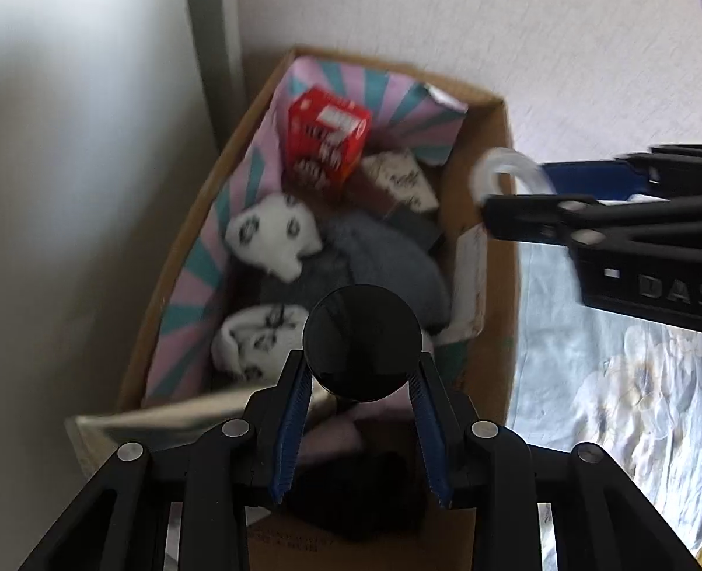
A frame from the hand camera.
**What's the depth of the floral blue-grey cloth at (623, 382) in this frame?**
The camera is 26.6 cm from the floral blue-grey cloth at (623, 382).

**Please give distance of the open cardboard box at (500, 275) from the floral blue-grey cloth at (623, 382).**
The distance is about 22.0 cm.

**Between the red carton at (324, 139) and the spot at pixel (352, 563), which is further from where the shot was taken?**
Looks like the red carton at (324, 139).

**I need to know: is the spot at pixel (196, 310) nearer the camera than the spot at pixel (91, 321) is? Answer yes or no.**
no

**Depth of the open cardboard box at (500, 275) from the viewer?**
Depth: 18.9 cm.

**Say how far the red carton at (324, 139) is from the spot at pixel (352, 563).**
Around 25.8 cm.

